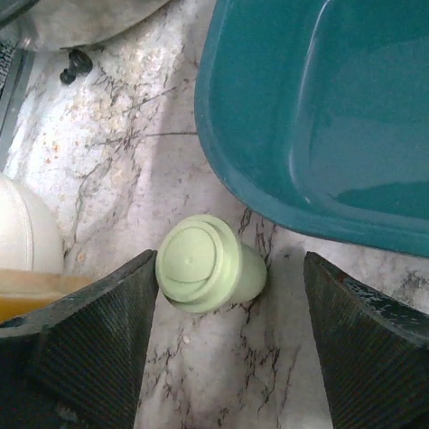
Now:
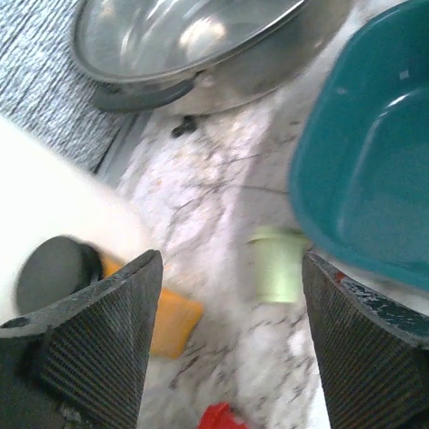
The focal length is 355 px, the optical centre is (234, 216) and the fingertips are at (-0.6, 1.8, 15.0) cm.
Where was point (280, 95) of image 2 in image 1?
[191, 1]
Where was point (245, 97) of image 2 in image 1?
[139, 6]
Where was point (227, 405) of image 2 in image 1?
[180, 424]
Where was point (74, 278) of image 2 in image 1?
out of view
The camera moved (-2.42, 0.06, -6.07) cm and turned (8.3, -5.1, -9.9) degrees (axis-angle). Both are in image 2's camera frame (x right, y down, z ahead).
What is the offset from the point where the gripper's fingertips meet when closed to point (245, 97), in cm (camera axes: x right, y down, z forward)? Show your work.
Match in image 1: (139, 6)
Lens distortion: small
Corrected for the turn = (139, 6) rotated by (-8.3, 5.1, 9.9) degrees = (207, 63)
Parallax in x = 207 - 245 = -38 px
Pixels from centre = 207 - 234 = -27 px
Depth = (focal length * move right - pixels from centre * move ahead) / parallax = (355 * (-2.42) - (-27) * (-6.07)) / (-38) = (-859.1 - 163.89) / (-38) = -1022.99 / (-38) = 26.9 cm
Right of the camera = (x - centre x) * depth / focal length = (245 - 234) * 26.9 / 355 = 0.8 cm
Down from the camera = (y - centre y) * depth / focal length = (97 - 216) * 26.9 / 355 = -9.0 cm
From the fingertips = (right, down, depth) - fingertips = (0.8, -9.0, 26.9) - (-0.6, 1.8, 15.0) = (1.4, -10.8, 11.9) cm
Would closing now pinch that exact spot? no
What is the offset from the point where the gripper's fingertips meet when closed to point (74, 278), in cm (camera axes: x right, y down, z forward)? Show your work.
Match in image 1: out of view, so can't triangulate
Estimated depth ≈ 15.3 cm
Right of the camera = (x - centre x) * depth / focal length = (74 - 234) * 15.3 / 355 = -6.9 cm
Down from the camera = (y - centre y) * depth / focal length = (278 - 216) * 15.3 / 355 = 2.7 cm
From the fingertips = (right, down, depth) - fingertips = (-6.9, 2.7, 15.3) - (-0.6, 1.8, 15.0) = (-6.3, 0.9, 0.3) cm
Would closing now pinch that exact spot? no
